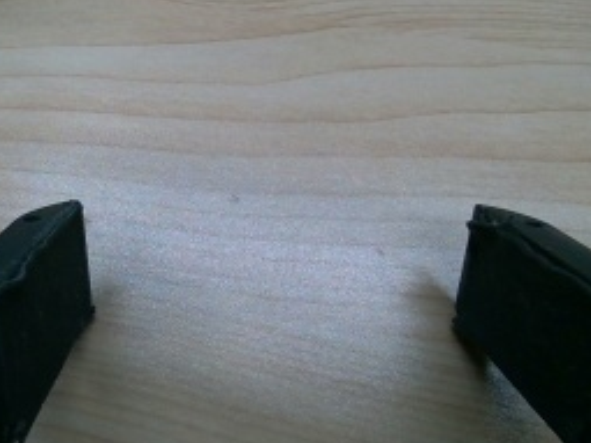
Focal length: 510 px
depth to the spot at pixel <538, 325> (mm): 77
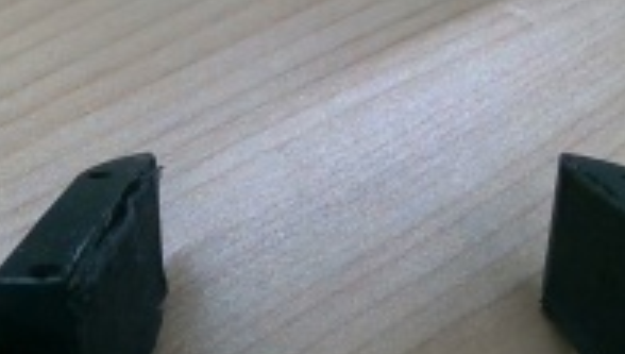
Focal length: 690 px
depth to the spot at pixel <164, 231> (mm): 112
